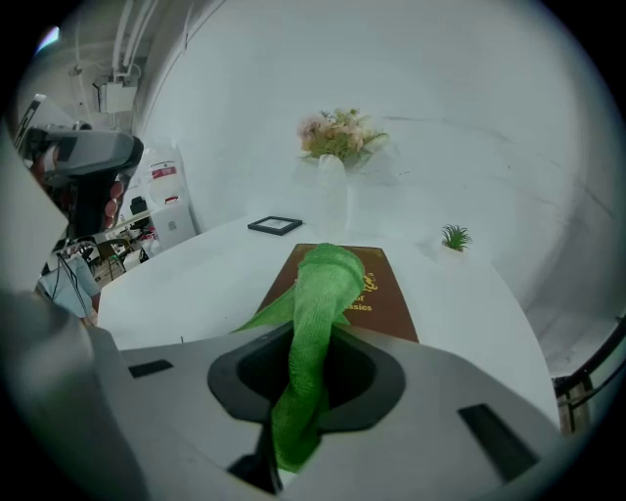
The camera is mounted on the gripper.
I'd like to know the distance between the green cloth seen at (322, 285) and the brown book seen at (386, 299).
=> 101 mm
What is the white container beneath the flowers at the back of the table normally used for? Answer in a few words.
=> Holding flowers
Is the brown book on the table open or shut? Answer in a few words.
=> It is shut
Between the brown book seen at (386, 299) and the green cloth seen at (322, 285), what's closest to the camera?
=> The green cloth
Which is the more faraway one, the spot at (287, 188) or the spot at (441, 261)?
=> The spot at (287, 188)
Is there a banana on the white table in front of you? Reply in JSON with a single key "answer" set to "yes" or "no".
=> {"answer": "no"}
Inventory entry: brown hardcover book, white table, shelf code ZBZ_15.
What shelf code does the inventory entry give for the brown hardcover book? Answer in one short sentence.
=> The shelf code for the brown hardcover book is ZBZ_15.
Am I right that the spot at (314, 346) is closer to the camera than the spot at (314, 210), or not?
=> Yes
